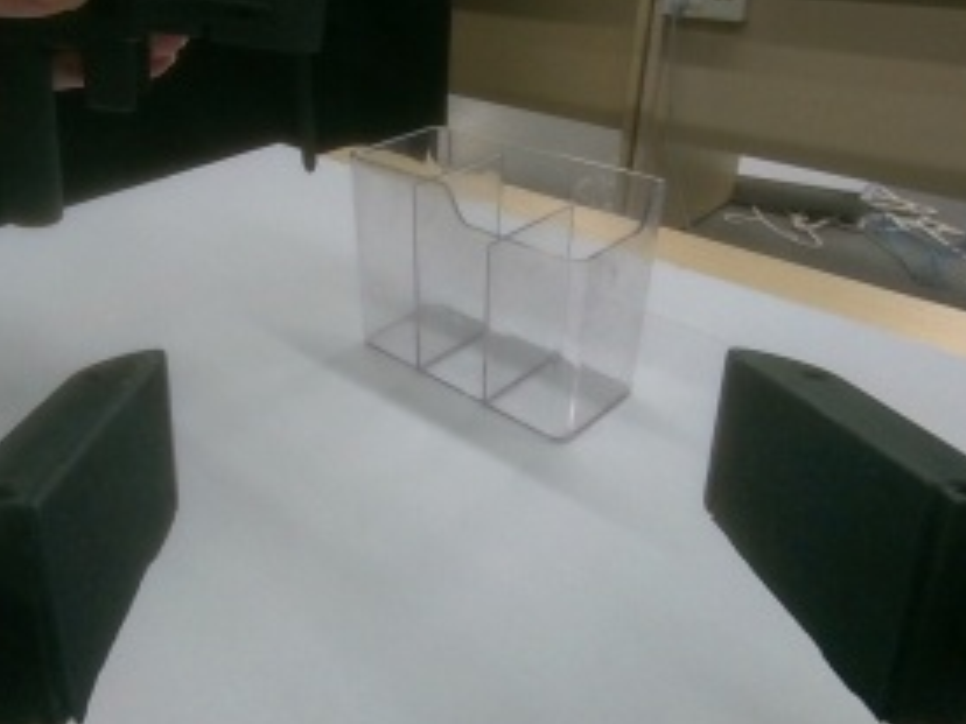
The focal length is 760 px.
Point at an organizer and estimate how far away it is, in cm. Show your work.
Location: (540, 211)
Edges: (359, 248), (641, 316)
Size in pixels = √((641 − 359)² + (316 − 248)²) = 290 px
True size ≈ 13.2 cm
Distance from the camera = focal length × true size ÷ size in pixels = 760 × 13.2 ÷ 290 = 34.6 cm
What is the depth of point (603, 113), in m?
1.771
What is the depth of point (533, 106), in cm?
189.2
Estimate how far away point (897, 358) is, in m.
0.369
